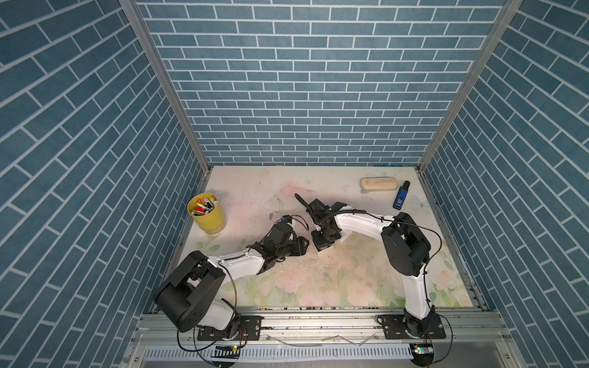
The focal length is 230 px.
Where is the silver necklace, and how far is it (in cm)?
(271, 216), 103.6 cm
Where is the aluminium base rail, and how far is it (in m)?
(275, 330), 0.760 m
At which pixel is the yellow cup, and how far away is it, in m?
(213, 222), 0.895 m
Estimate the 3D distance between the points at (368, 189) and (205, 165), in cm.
87.1
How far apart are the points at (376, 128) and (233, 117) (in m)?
0.674
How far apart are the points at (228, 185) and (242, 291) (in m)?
0.536
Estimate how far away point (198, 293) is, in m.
0.438
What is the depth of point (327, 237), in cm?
81.9
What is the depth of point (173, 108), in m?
0.964
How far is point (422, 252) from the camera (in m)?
0.547
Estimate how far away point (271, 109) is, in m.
1.006
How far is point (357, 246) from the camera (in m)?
0.952
